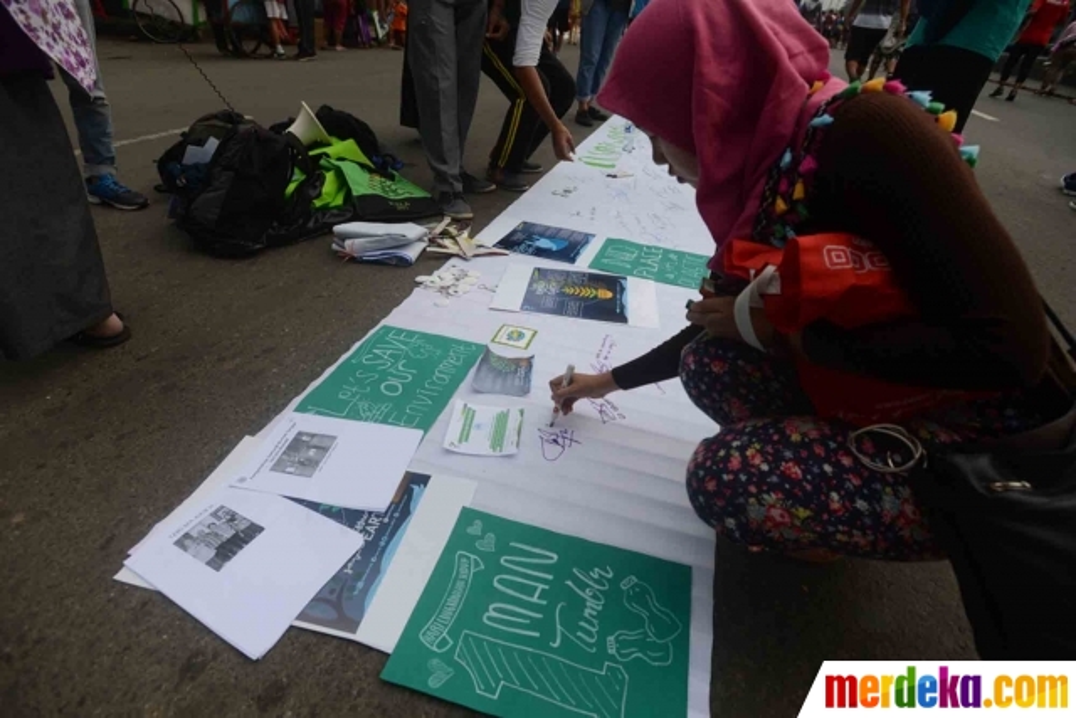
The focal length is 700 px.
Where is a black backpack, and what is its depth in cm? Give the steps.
Location: (249, 192)
Edge pixels: (195, 242), (300, 143)
Span in pixels = sqrt((300 - 195)^2 + (242 - 143)^2) = 144 px
True span: about 44.8 cm
Depth = focal length * true span / span in pixels = 700 * 44.8 / 144 = 217.8 cm
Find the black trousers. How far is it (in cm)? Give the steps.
Location: (520, 110)
Edge pixels: (515, 32), (518, 170)
Span in pixels = sqrt((518 - 515)^2 + (170 - 32)^2) = 138 px
True span: about 59.8 cm
Depth = focal length * true span / span in pixels = 700 * 59.8 / 138 = 303.3 cm
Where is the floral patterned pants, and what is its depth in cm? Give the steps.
Location: (809, 459)
Edge pixels: (705, 439), (1038, 422)
Span in pixels = sqrt((1038 - 705)^2 + (439 - 422)^2) = 333 px
True span: about 52.0 cm
Depth = focal length * true span / span in pixels = 700 * 52.0 / 333 = 109.3 cm
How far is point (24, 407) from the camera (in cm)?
147.4
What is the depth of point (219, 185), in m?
2.157
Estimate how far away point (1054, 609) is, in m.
0.867
